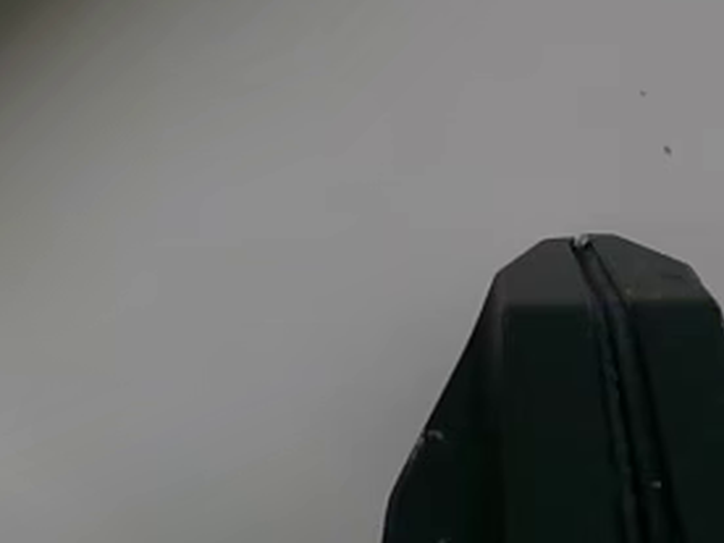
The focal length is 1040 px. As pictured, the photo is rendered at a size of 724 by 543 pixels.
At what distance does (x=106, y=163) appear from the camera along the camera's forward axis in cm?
11.3

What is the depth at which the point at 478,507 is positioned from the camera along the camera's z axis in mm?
66

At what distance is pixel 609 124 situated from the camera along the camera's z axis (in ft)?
0.359

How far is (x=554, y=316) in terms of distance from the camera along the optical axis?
73mm

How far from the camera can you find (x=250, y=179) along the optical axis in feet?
0.370

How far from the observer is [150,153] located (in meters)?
0.114

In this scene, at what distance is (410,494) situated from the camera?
0.069 metres

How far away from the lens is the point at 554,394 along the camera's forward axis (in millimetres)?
68

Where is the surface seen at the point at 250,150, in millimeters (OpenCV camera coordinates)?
(-12, -13, 114)

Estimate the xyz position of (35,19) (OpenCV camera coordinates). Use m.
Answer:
(-0.037, -0.029, 0.119)

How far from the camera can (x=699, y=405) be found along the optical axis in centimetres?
6.5
